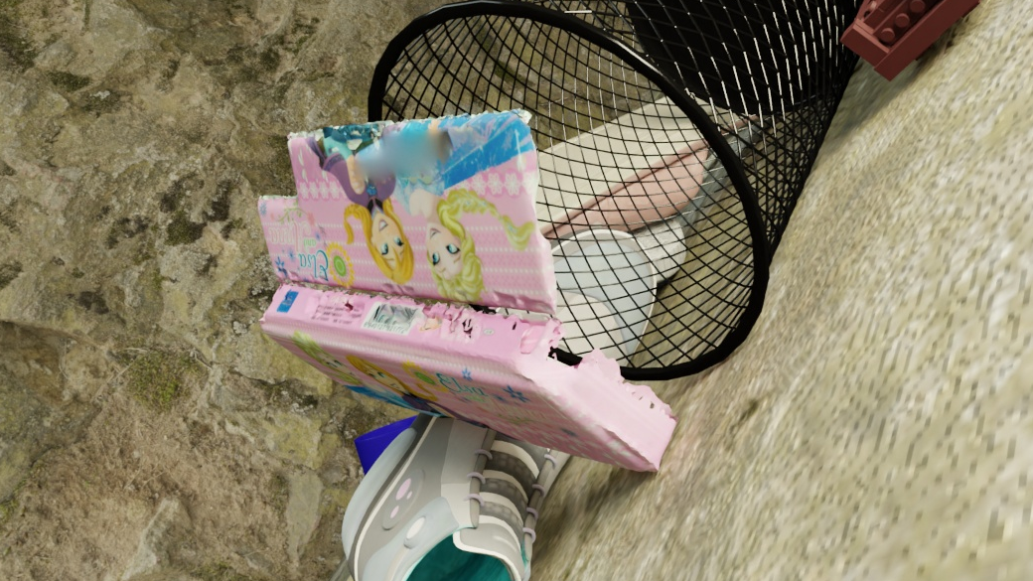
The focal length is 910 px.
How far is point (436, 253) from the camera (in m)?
0.376
